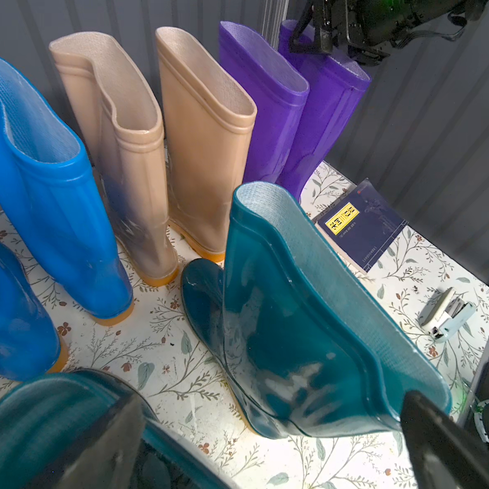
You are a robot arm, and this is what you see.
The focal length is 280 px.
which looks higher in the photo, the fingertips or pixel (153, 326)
Pixel (153, 326).

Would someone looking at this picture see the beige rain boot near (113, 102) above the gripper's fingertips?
Yes.

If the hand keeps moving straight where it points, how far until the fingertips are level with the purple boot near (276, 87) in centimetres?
Approximately 27.3 centimetres.

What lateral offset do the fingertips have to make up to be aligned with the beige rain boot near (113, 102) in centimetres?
Left by 13.5 centimetres.

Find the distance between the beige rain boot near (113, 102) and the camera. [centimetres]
Approximately 24.0 centimetres.

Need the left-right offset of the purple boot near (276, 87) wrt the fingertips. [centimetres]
Right by 0.8 centimetres.

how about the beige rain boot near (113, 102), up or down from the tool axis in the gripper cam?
Up.

